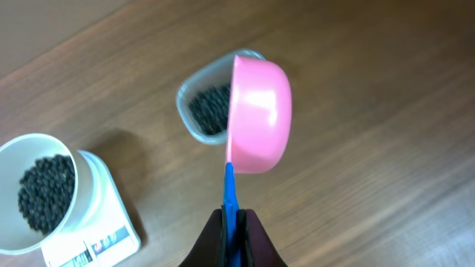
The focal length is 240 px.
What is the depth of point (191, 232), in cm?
40.1
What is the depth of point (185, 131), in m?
0.445
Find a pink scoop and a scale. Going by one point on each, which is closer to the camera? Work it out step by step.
Pink scoop: pixel (260, 119), depth ≈ 12.7 cm
Scale: pixel (102, 243), depth ≈ 39.4 cm
Comparison: 12.7 < 39.4
Answer: pink scoop
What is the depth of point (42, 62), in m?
0.525
